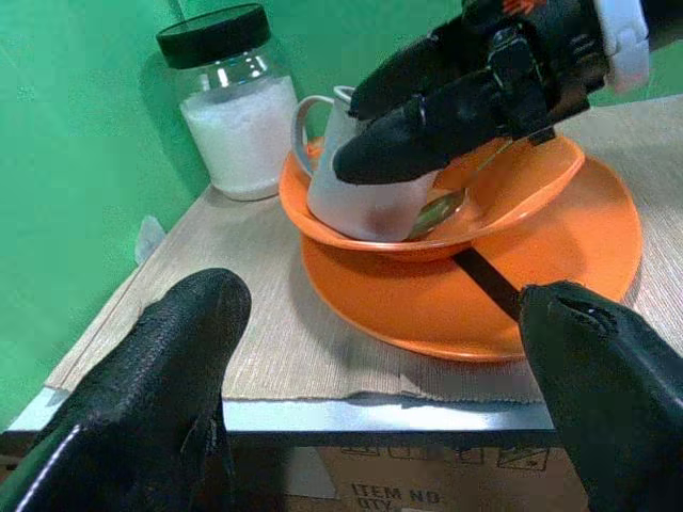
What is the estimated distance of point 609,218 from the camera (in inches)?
10.59

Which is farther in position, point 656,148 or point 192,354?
point 656,148

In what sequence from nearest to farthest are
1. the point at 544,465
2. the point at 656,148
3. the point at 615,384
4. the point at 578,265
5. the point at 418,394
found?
the point at 615,384 < the point at 418,394 < the point at 578,265 < the point at 656,148 < the point at 544,465

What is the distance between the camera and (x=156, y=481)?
6.3 cm

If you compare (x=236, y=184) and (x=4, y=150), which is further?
(x=236, y=184)

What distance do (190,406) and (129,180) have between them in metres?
0.339

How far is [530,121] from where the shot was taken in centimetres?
14.6

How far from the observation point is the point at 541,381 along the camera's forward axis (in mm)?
90

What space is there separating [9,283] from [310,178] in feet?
0.671

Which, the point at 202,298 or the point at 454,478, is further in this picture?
the point at 454,478

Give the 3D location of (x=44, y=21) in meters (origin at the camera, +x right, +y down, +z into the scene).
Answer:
(-0.208, -0.164, 0.297)

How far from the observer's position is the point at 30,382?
28.1cm

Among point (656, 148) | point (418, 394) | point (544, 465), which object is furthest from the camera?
point (544, 465)

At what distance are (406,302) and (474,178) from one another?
0.113 metres

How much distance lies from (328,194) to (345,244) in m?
0.045

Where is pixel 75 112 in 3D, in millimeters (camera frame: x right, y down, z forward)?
(-199, -108, 317)

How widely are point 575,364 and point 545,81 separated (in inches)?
4.22

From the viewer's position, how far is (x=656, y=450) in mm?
60

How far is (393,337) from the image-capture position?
0.766 feet

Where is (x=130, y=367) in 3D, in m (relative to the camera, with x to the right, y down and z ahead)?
(-0.031, 0.016, 0.063)

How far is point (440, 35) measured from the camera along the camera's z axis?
0.648 feet

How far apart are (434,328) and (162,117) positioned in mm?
317

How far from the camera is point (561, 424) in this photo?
8.3 cm
